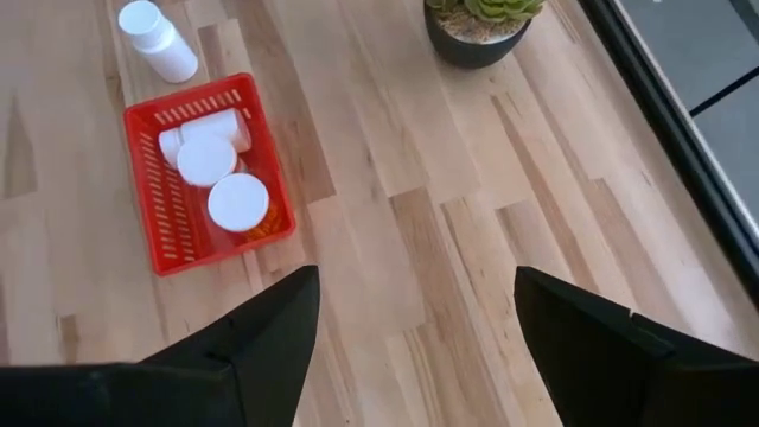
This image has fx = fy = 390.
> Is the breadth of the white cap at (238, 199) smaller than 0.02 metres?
no
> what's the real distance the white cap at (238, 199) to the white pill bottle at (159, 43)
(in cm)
Looks like 18.4 centimetres.
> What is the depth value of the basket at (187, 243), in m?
Approximately 0.341 metres.
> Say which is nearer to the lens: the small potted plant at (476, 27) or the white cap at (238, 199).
It's the white cap.
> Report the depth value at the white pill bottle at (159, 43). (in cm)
That's 35.0 centimetres.
